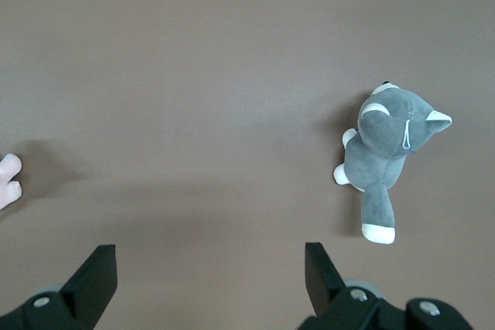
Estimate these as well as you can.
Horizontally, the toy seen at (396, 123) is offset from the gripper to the right.
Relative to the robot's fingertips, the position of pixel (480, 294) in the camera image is lower.
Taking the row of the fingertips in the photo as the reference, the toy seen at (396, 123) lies above it.
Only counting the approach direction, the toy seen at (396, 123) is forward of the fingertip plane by 33.3 cm.
